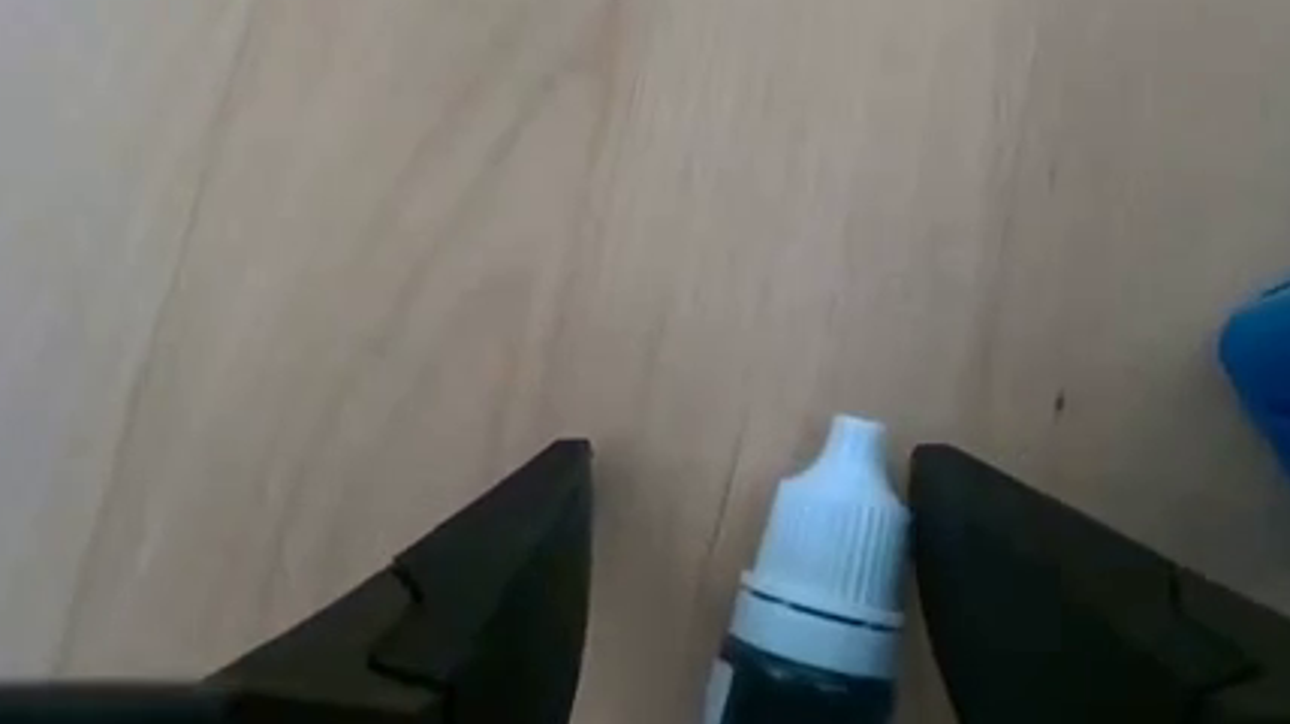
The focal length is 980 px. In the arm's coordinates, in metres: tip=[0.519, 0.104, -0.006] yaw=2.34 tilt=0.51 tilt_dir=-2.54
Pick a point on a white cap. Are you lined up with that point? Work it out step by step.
White cap: pixel (818, 607)
Spot straight below the gripper: (766, 486)
Error right in the image ≈ 0.004 m
Error up in the image ≈ -0.012 m
Image right, in the arm's axes = (cos(yaw), sin(yaw)) = (cos(2.34), sin(2.34)) = (-0.696, 0.718)
Image up, in the arm's axes = (-sin(yaw), cos(yaw)) = (-0.718, -0.696)
Move = error right × image right + error up × image up = 0.004 × (-0.696, 0.718) + (-0.012) × (-0.718, -0.696) = (0.006, 0.011) m
Goal = tip + move = (0.519, 0.104) + (0.006, 0.011) = (0.525, 0.115) m
Distance to move = √(0.006² + 0.011²) = 0.013 m
Lined up (within 0.02 m)? 0.013 < 0.02, so yes
